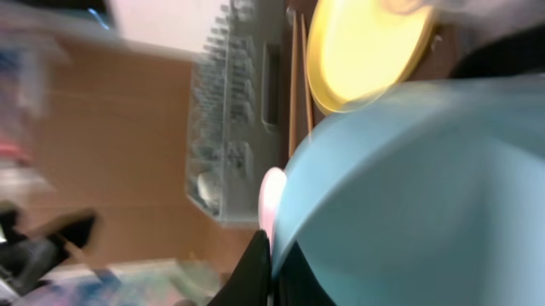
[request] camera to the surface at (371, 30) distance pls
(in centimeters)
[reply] The depth is 28.4 centimetres.
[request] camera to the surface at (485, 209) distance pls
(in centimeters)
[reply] The depth is 12.9 centimetres.
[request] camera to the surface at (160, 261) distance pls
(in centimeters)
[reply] The depth is 102.7 centimetres.
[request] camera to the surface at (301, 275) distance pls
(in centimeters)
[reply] The depth is 6.6 centimetres.
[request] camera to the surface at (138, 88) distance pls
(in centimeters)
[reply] The depth is 101.7 centimetres.
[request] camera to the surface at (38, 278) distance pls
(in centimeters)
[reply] The depth is 37.1 centimetres.
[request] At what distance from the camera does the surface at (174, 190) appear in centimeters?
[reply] It's 105.6 centimetres away.
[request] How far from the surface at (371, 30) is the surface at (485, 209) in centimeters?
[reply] Best guess: 21.8 centimetres.
